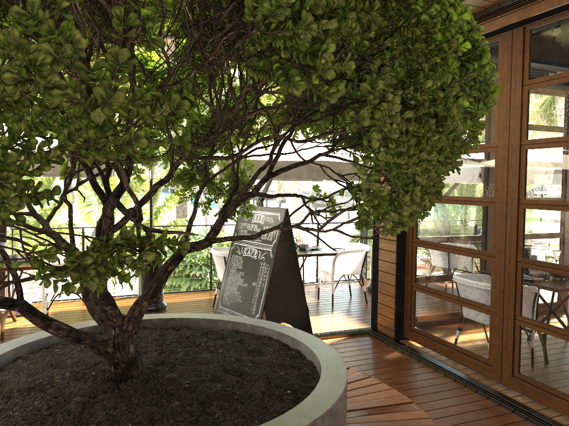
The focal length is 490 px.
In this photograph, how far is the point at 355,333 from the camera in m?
5.26

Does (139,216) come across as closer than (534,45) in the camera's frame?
Yes

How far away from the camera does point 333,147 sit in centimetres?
211

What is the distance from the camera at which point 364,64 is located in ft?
7.34

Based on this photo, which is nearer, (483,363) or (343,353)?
(483,363)

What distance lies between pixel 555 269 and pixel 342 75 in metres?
2.30

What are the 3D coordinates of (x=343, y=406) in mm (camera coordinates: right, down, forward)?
(219, 759, 1836)

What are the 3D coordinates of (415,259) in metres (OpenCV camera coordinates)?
(1.32, 0.56, 4.98)

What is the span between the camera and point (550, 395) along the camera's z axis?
11.5ft

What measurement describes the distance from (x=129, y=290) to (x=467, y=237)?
14.0 m

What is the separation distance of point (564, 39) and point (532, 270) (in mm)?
1670

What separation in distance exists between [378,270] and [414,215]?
4120mm

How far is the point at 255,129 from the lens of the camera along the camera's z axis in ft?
10.3

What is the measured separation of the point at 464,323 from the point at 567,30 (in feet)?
8.13

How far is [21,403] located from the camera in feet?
5.68

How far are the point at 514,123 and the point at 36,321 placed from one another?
353cm

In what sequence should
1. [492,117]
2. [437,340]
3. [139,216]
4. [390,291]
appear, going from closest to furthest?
[139,216] → [492,117] → [437,340] → [390,291]

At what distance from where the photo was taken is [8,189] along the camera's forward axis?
809 millimetres

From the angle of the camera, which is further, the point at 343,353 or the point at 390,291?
the point at 390,291

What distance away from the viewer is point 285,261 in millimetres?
4729

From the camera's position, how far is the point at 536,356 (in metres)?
3.66

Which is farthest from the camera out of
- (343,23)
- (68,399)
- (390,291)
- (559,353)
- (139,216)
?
(390,291)

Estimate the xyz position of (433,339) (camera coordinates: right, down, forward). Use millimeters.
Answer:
(1430, 1302, 4721)
